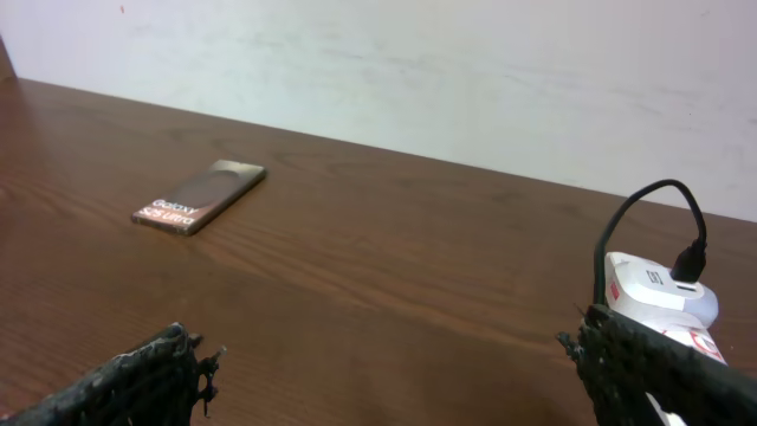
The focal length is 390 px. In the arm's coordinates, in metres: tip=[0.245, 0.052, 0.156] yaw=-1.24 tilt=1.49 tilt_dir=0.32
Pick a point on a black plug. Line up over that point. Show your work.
Black plug: at (690, 262)
Going straight down, the gripper lands: below the picture
Offset right in the picture ≈ 0.249 m
Offset up in the picture ≈ 0.171 m
Picture right, in the arm's axes = (cos(yaw), sin(yaw)) = (cos(-1.24), sin(-1.24)) = (0.325, -0.946)
Picture up, in the arm's axes = (-sin(yaw), cos(yaw)) = (0.946, 0.325)
Move = offset right · picture right + offset up · picture up = 0.249 · (0.325, -0.946) + 0.171 · (0.946, 0.325) = (0.243, -0.180) m
New position = tip + move = (0.245, 0.052) + (0.243, -0.180) = (0.488, -0.128) m
Distance to move = √(0.243² + (-0.180)²) = 0.302 m
Lined up to begin with (within 0.02 m)? 0.302 ≥ 0.02, so no
